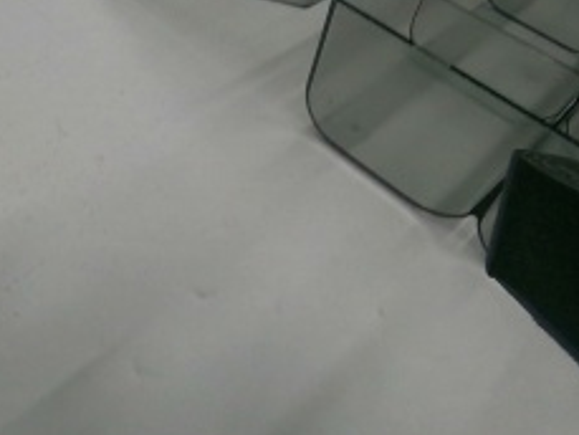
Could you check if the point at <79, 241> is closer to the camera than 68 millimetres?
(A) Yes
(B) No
B
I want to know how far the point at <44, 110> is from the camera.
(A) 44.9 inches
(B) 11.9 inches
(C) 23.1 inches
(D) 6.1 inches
D
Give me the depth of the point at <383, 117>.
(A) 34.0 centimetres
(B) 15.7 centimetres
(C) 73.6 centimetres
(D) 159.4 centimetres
B
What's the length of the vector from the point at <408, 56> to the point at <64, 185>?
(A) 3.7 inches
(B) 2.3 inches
A
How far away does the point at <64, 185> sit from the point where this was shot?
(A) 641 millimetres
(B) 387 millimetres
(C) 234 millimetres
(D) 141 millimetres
D
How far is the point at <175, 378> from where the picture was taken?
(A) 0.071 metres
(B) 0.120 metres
B
